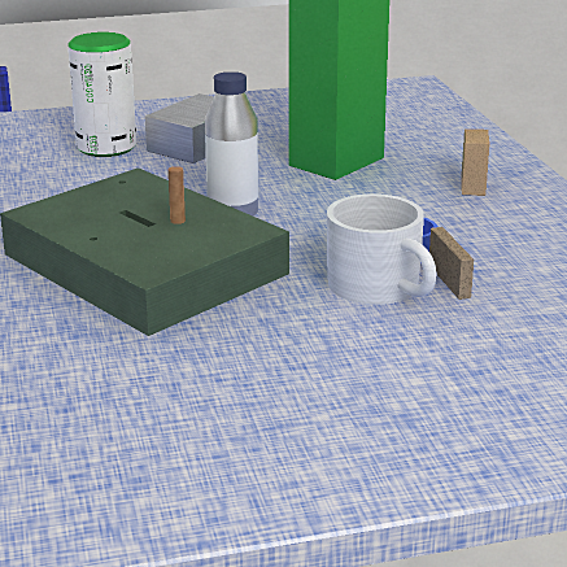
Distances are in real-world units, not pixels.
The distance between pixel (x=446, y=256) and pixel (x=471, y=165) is 20cm.
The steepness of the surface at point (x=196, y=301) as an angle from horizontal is 90 deg.
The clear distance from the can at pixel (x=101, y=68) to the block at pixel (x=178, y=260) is 14cm.
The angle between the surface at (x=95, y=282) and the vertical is 0 deg.
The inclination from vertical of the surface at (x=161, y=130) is 0 deg.
